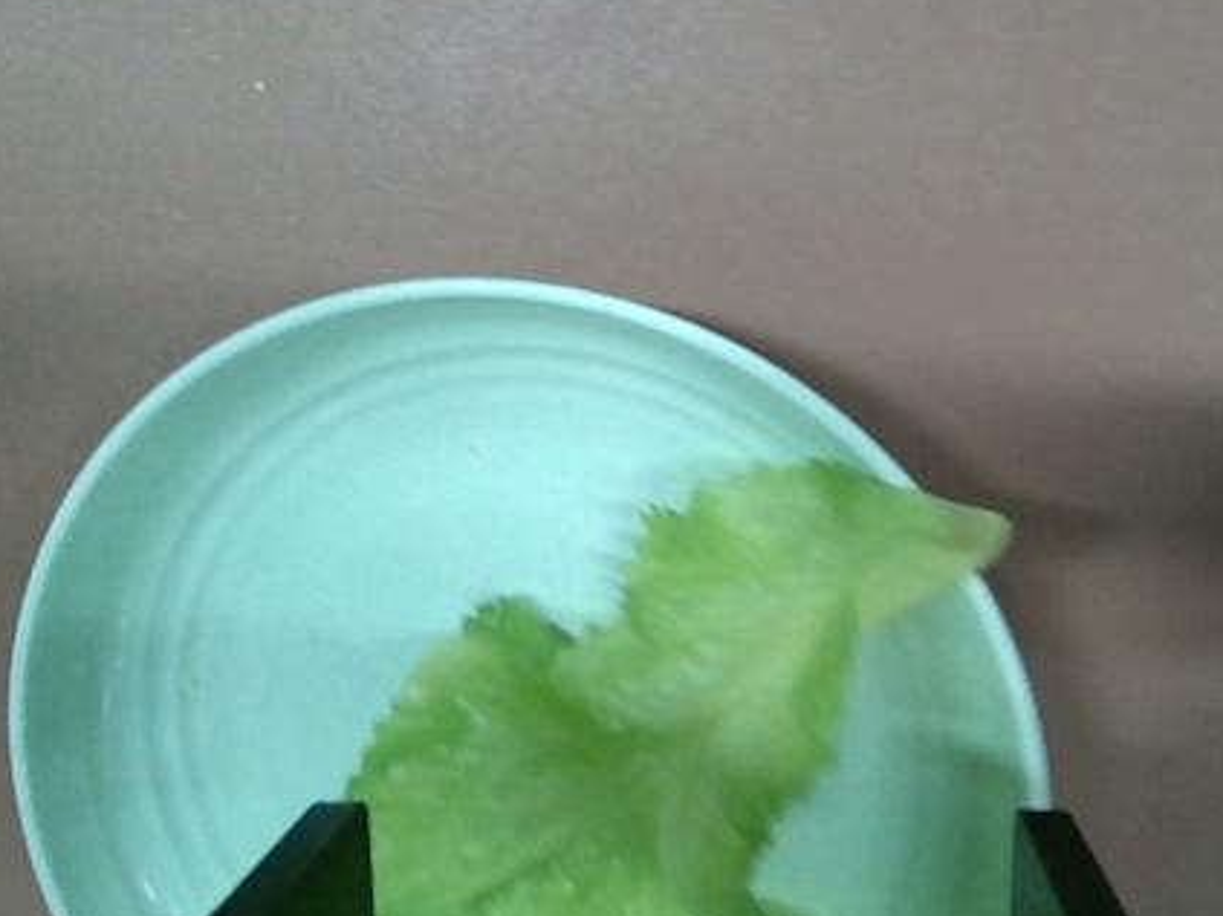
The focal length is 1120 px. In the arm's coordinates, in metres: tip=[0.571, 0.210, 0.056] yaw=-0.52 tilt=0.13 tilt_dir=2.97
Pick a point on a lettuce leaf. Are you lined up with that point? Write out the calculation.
Lettuce leaf: at (579, 798)
Where the gripper would land: (733, 746)
Gap right in the image ≈ -0.031 m
Gap up in the image ≈ -0.018 m
Image right, in the arm's axes = (cos(yaw), sin(yaw)) = (cos(-0.52), sin(-0.52)) = (0.868, -0.497)
Image up, in the arm's axes = (-sin(yaw), cos(yaw)) = (0.497, 0.868)
Move = gap right × image right + gap up × image up = -0.031 × (0.868, -0.497) + (-0.018) × (0.497, 0.868) = (-0.036, 0.000) m
New position = tip + move = (0.571, 0.210) + (-0.036, 0.000) = (0.535, 0.210) m
Distance to move = √((-0.036)² + 0.000²) = 0.036 m
Lined up (within 0.02 m)? 0.036 ≥ 0.02, so no
